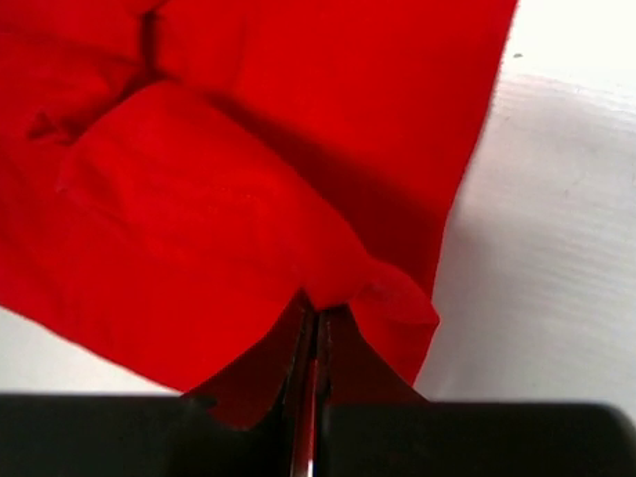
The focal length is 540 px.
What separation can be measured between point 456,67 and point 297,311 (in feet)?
0.369

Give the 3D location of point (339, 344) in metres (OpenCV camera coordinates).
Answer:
(0.004, 0.020, 0.100)

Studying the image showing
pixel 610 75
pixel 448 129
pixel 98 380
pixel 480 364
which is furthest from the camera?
pixel 98 380

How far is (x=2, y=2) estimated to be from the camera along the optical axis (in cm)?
24.5

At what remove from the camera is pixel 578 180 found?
0.182 metres

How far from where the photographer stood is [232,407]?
7.2 cm

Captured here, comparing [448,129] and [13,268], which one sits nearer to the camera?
[448,129]

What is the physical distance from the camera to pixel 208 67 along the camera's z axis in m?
0.218

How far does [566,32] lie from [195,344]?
0.202 meters

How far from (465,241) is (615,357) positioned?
70 mm

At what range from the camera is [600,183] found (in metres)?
0.179

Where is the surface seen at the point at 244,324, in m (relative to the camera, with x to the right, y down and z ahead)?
(-0.033, 0.039, 0.245)

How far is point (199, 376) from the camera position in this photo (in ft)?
0.860

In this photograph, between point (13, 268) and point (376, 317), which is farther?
point (13, 268)

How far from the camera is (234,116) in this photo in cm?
21.9

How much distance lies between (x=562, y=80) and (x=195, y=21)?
13.9cm

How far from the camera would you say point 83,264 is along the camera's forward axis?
26.6 cm

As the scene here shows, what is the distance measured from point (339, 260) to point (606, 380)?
12.8 cm

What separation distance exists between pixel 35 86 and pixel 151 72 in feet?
0.142

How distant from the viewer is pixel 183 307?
0.256 meters

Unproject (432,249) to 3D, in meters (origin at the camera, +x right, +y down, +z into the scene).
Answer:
(0.044, 0.004, 0.206)

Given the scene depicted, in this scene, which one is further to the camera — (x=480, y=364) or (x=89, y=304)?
(x=89, y=304)

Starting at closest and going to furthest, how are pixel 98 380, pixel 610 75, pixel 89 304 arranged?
1. pixel 610 75
2. pixel 89 304
3. pixel 98 380
